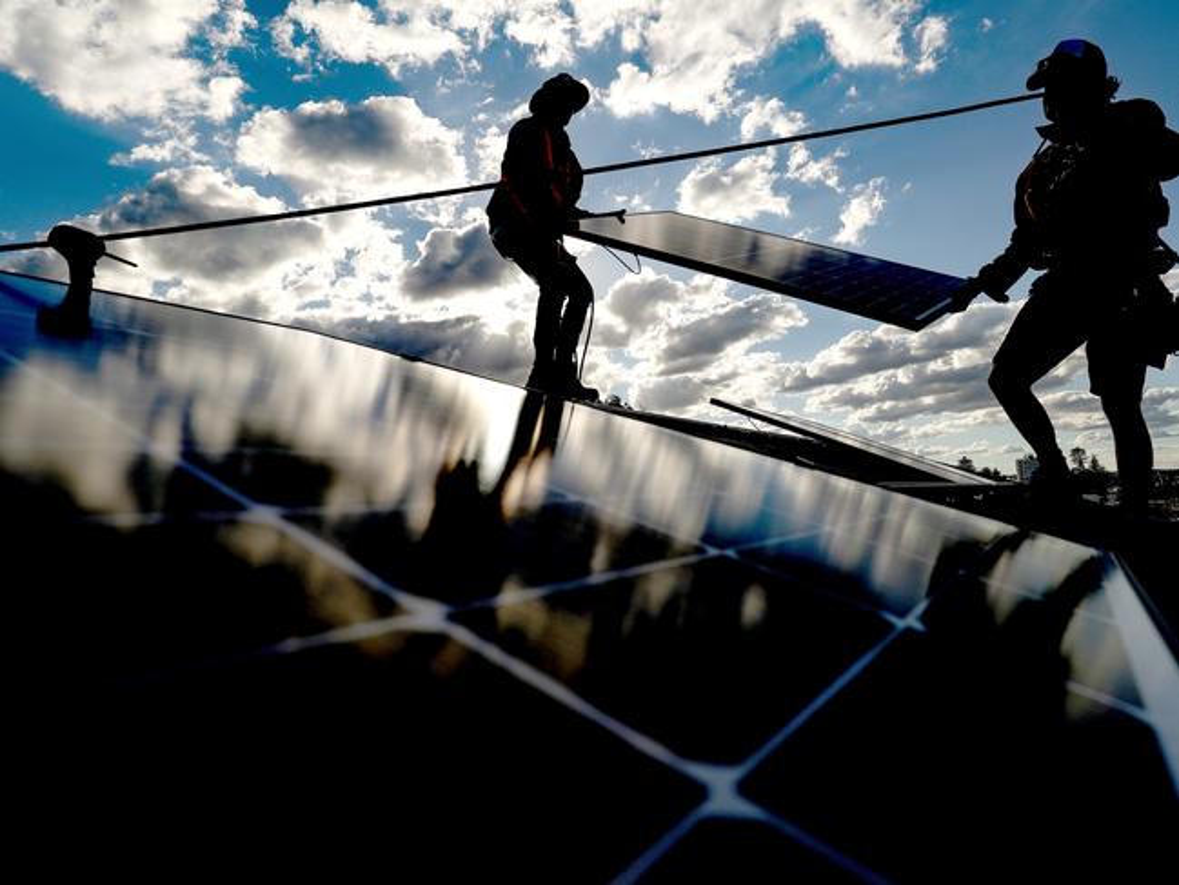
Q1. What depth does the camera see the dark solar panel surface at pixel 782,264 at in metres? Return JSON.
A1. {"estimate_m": 3.90}

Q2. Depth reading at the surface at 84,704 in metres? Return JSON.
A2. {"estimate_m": 0.69}

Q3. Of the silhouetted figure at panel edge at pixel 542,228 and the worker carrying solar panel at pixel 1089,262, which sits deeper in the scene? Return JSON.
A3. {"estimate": "silhouetted figure at panel edge"}

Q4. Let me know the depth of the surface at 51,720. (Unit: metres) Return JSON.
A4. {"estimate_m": 0.68}

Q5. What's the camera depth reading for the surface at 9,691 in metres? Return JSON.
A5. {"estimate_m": 0.69}

